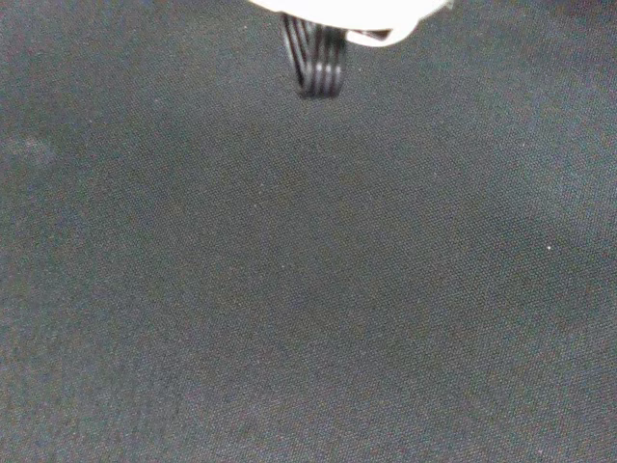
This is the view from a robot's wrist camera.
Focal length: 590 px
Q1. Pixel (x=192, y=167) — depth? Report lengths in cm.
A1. 19

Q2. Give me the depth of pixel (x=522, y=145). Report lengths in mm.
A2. 182

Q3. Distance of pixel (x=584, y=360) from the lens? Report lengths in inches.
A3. 7

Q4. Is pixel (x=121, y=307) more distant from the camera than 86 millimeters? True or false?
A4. true

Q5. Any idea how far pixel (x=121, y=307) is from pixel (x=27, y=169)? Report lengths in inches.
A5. 2

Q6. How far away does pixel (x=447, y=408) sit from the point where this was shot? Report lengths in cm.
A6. 17

